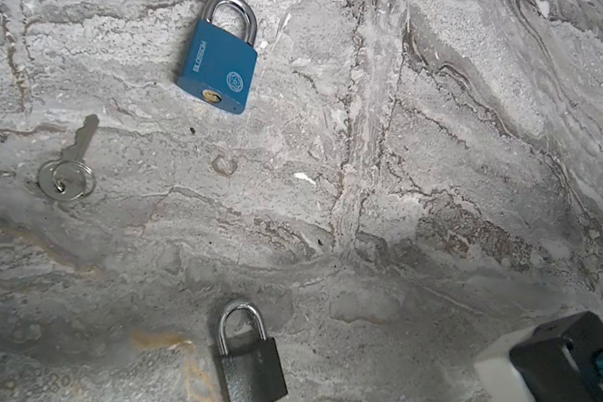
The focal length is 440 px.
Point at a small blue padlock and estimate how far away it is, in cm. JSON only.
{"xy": [217, 74], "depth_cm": 23.0}
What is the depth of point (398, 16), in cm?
32.1
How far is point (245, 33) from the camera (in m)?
0.258
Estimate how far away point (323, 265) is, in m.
0.259
